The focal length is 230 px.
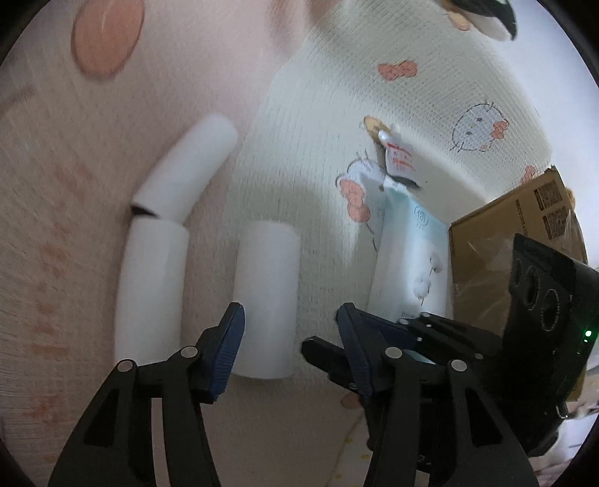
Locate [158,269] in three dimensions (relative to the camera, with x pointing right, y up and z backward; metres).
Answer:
(-0.081, -0.012, -0.121)

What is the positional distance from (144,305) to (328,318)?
0.461 feet

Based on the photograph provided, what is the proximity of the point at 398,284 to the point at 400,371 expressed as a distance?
0.409ft

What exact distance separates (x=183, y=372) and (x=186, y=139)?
0.506 feet

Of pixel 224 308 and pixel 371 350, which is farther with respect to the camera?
pixel 224 308

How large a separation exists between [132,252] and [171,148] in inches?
3.24

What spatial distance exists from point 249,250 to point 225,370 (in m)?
0.081

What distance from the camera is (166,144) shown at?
15.0cm

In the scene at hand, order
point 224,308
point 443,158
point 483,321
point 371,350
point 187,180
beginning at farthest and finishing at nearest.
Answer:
point 443,158, point 483,321, point 224,308, point 187,180, point 371,350

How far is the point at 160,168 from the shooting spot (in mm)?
132

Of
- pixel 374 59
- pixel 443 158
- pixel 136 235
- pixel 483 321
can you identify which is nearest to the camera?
pixel 136 235

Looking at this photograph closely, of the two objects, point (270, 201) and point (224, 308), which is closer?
point (224, 308)

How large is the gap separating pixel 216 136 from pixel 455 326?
22.9cm

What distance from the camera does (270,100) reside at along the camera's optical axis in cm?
23.1

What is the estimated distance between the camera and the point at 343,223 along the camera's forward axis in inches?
8.63

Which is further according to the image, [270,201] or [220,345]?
[270,201]

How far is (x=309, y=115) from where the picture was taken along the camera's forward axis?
0.810 ft

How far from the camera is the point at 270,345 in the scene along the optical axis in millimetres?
126

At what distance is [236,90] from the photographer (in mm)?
197

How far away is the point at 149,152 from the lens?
0.135 meters

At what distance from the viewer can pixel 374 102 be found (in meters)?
0.294

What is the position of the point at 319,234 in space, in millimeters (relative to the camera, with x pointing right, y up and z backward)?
(23, 13, -206)

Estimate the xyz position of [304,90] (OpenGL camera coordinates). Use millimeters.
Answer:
(13, 214, -256)
